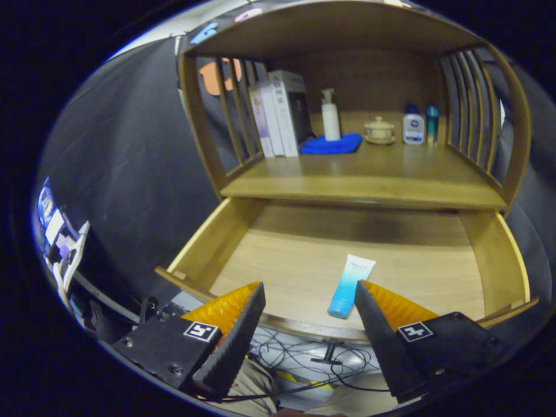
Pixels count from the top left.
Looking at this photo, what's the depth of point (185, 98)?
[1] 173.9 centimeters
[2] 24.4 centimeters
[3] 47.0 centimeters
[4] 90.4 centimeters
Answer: [2]
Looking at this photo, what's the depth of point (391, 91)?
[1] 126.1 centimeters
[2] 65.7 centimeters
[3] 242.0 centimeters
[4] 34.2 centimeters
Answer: [4]
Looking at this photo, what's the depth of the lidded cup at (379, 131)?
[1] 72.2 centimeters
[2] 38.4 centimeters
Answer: [2]
